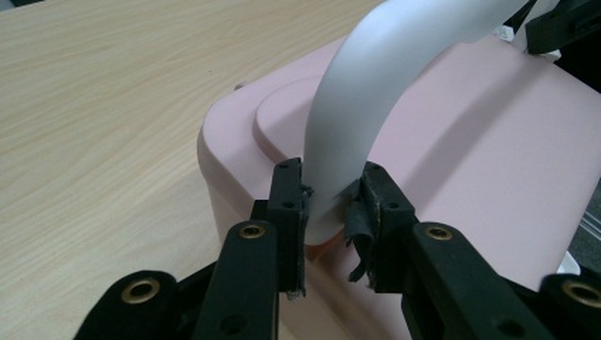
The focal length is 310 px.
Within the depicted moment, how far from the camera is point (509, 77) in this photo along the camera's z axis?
7.61 inches

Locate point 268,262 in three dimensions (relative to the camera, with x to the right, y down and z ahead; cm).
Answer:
(-0.6, 1.9, 6.2)

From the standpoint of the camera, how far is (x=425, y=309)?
68 mm

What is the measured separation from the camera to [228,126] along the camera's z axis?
15.7cm

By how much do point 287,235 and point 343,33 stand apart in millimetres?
425

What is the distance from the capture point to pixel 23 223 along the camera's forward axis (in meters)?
0.236

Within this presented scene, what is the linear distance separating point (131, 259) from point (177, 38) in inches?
10.65

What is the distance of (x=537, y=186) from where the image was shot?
0.155 metres

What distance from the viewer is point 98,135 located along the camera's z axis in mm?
286

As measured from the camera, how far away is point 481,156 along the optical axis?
0.524ft

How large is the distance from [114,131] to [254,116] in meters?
0.203

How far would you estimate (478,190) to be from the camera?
0.149m

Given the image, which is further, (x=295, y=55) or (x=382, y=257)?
(x=295, y=55)

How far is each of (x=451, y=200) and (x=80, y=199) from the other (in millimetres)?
275

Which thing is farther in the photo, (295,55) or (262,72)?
(295,55)

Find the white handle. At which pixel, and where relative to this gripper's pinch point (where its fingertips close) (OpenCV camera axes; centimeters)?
[369, 85], offset (0.7, -2.8, -4.0)

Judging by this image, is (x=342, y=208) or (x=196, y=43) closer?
(x=342, y=208)

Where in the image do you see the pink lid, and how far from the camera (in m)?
[484,142], 0.165 m

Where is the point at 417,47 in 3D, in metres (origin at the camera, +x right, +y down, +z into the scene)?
(0.027, -0.029, 0.072)
